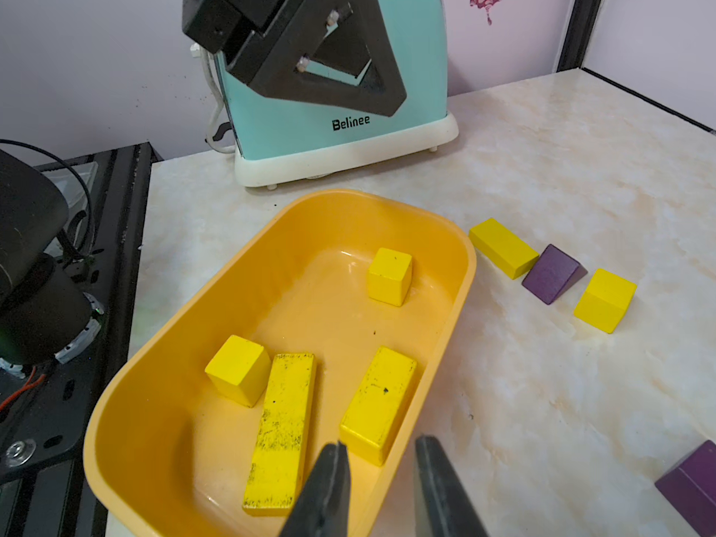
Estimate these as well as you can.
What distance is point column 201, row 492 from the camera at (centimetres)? 24.1 cm.
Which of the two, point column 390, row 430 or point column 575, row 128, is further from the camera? Point column 575, row 128.
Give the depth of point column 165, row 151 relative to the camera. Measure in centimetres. 55.9 cm.
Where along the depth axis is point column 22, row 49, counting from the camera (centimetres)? 45.0 cm.
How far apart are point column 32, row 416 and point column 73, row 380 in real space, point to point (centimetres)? 2.8 cm.
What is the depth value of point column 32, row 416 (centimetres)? 27.3 cm.
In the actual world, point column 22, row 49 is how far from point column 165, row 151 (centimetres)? 17.5 cm.
